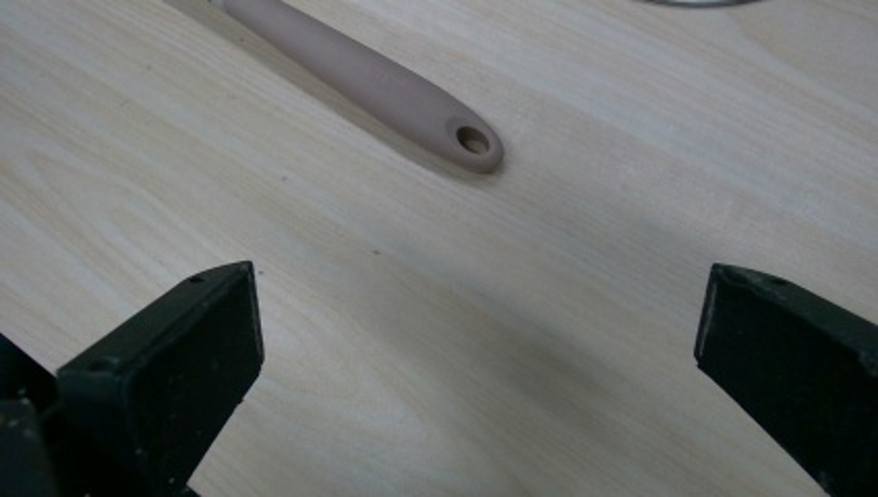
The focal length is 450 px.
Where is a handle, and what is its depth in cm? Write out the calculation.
Position in the image: (411, 104)
Edge pixels: (348, 95), (374, 53)
Size in pixels = sqrt((374 - 348)**2 + (95 - 53)**2) = 49 px
Physical size ~ 2.0 cm
Distance = focal length * physical size / size in pixels = 450 * 2.0 / 49 = 18.4 cm
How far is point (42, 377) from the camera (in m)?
0.180
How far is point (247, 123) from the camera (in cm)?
18.3
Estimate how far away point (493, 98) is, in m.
0.171
